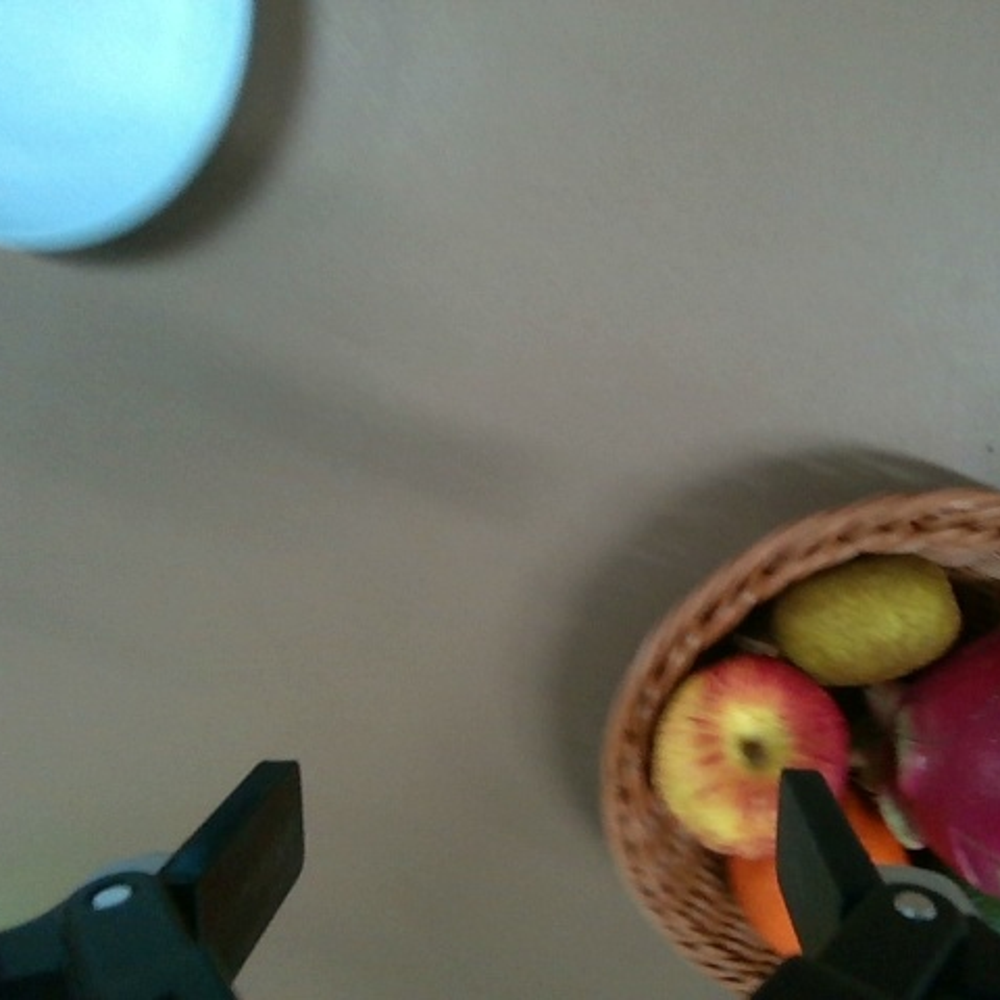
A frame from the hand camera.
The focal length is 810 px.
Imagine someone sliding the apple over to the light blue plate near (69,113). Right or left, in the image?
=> left
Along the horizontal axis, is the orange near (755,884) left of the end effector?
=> no
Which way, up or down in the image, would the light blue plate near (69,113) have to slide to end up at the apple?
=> down
